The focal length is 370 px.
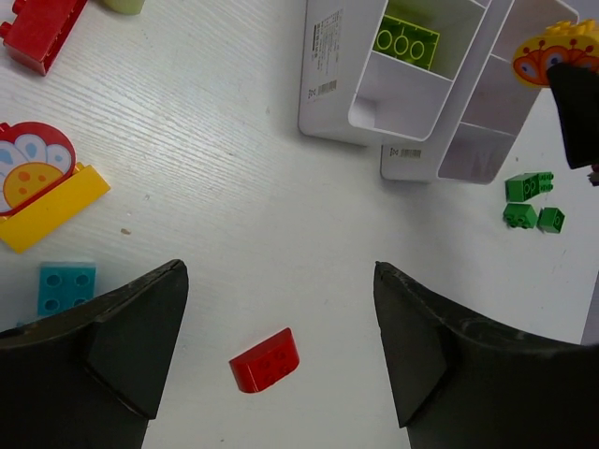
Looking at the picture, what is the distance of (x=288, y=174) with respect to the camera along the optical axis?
1.098 ft

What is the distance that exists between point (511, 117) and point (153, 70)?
0.331 metres

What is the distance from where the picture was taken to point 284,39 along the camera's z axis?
31.9 centimetres

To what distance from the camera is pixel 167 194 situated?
0.281 metres

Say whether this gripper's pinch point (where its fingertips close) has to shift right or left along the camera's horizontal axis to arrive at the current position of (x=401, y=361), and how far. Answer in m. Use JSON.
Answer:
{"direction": "right", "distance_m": 0.039}

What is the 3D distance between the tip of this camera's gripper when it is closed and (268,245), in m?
0.182

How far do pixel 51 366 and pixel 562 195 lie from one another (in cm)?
74.5

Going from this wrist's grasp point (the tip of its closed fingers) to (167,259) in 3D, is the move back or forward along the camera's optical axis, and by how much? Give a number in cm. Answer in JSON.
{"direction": "forward", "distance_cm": 13.6}

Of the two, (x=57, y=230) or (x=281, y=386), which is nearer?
(x=57, y=230)

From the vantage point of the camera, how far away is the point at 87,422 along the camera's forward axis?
0.080 metres

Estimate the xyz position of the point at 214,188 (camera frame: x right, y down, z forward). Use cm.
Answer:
(-6.3, -3.2, 30.0)

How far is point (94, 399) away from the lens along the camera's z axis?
0.082m

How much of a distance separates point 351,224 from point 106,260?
228 millimetres

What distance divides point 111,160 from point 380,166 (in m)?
0.259

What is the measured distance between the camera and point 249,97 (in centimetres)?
30.7

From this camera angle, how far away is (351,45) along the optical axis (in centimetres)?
26.9

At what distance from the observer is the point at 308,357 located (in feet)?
1.204

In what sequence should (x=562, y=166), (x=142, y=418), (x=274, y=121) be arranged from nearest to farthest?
(x=142, y=418), (x=274, y=121), (x=562, y=166)

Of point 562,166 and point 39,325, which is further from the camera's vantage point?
point 562,166

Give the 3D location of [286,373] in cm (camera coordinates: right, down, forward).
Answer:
(-0.5, 13.0, 32.8)

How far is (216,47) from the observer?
0.289 meters

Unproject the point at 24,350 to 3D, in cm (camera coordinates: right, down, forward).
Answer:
(-4.5, 2.1, 6.1)

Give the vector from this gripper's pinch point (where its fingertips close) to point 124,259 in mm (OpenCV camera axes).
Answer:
(-118, 7, 120)

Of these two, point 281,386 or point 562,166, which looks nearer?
point 281,386

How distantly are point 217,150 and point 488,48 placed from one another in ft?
0.753

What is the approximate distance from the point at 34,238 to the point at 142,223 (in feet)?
0.239

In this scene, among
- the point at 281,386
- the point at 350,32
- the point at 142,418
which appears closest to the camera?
the point at 142,418
